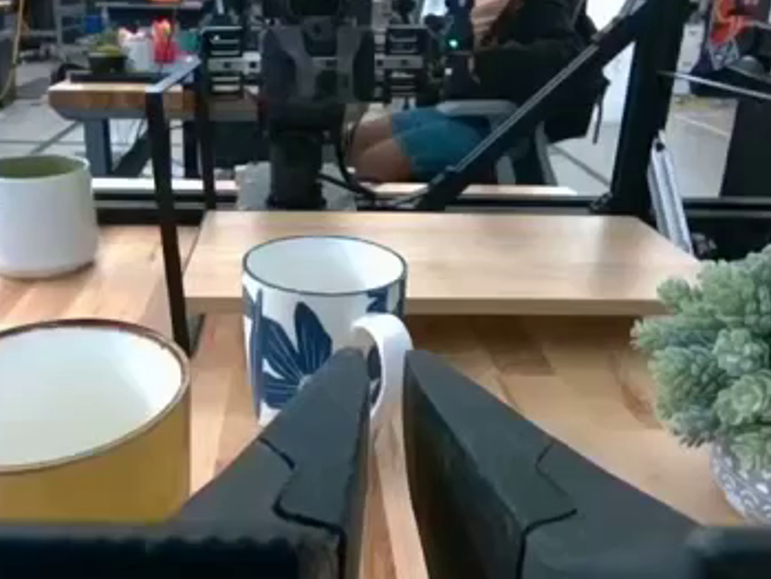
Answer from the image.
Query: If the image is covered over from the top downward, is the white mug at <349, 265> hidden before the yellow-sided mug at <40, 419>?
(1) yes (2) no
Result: (1) yes
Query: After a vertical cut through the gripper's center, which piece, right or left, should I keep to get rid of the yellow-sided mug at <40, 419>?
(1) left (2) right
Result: (2) right
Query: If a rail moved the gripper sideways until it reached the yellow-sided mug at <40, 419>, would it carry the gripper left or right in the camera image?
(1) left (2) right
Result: (1) left
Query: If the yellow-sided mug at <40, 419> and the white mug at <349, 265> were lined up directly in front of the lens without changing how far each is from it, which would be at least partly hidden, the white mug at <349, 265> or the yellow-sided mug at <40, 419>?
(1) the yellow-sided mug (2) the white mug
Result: (2) the white mug
